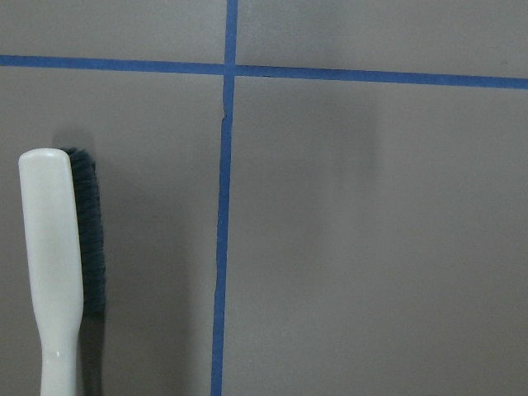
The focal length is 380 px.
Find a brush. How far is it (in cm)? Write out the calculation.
Pixel: (59, 190)
Endpoints: (55, 149), (76, 359)
Span in pixels = √((76 − 55)² + (359 − 149)²) = 211 px
Real span ≈ 17.9 cm
Distance from the camera = focal length × real span ÷ span in pixels = 380 × 17.9 ÷ 211 = 32.2 cm
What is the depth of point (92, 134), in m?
0.350
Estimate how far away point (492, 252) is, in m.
0.358
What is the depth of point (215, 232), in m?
0.354
